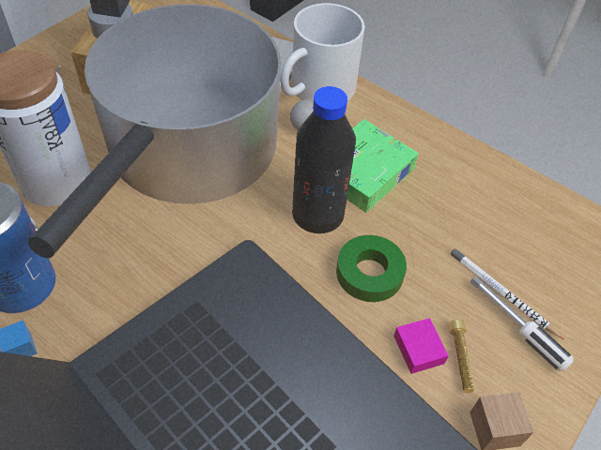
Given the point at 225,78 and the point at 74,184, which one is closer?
the point at 74,184

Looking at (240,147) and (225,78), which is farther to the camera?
(225,78)

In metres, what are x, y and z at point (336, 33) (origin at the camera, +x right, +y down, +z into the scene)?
(0.045, -0.240, 0.810)

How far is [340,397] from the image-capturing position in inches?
22.25

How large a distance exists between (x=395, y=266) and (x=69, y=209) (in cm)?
31.0

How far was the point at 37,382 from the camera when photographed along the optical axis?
0.499 meters

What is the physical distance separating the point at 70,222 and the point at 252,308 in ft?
0.616

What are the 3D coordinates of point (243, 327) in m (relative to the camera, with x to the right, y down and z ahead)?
(-0.053, 0.095, 0.602)

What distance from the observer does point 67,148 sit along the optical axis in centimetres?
64.3

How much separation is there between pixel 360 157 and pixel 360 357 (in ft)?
0.767

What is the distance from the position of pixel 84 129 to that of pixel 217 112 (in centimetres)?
15.6

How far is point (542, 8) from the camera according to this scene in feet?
7.041

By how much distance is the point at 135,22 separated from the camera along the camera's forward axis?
0.718 meters

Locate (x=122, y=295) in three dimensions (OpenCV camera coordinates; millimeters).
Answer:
(-173, 69, 630)

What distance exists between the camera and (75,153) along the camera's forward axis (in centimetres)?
65.9

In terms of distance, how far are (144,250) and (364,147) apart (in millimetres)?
266

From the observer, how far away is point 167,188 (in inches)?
26.92

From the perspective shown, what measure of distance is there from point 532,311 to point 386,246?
0.155 m

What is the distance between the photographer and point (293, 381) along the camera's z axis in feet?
1.877

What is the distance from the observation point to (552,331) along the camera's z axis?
0.621m
